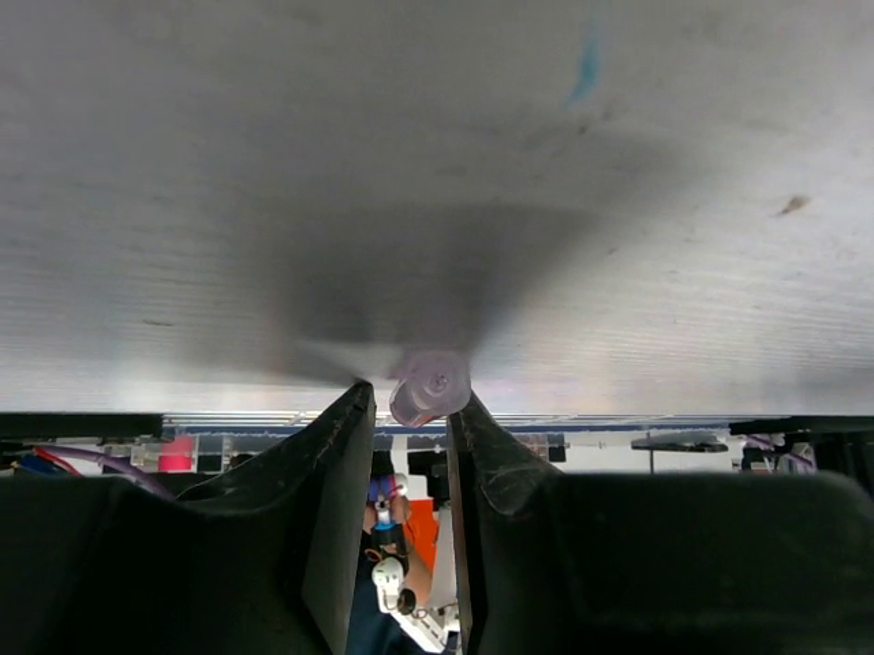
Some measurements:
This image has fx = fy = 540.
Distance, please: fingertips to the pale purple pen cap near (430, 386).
3.9 cm.
